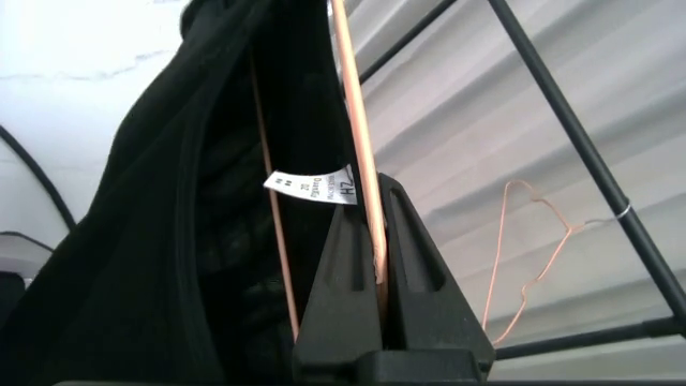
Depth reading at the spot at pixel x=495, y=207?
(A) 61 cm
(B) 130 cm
B
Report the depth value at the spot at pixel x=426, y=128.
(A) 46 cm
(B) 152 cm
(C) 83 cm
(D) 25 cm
B
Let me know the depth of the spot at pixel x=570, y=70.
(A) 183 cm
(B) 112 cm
B
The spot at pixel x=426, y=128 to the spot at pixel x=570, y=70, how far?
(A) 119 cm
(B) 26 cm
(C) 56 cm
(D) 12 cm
C
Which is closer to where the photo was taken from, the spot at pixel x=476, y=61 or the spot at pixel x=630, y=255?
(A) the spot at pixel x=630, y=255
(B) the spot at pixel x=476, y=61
A
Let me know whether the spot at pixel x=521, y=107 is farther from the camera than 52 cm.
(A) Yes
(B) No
A
